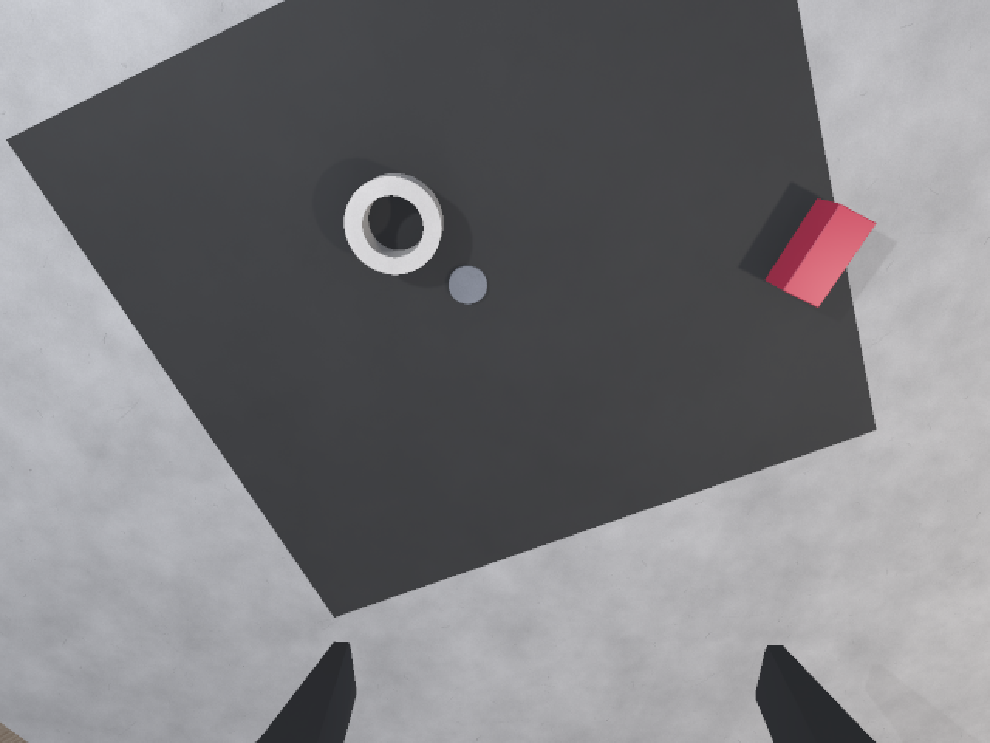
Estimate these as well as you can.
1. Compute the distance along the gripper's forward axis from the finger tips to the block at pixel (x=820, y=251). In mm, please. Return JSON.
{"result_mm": 225}
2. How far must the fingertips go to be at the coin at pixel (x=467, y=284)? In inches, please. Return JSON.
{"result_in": 9.5}
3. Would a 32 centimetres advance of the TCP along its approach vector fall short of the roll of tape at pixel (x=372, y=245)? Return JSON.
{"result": false}
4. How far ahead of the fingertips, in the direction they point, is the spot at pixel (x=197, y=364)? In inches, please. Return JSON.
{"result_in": 9.2}
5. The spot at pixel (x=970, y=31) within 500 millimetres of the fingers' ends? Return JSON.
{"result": true}
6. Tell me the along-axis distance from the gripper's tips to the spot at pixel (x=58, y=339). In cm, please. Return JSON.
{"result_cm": 23.0}
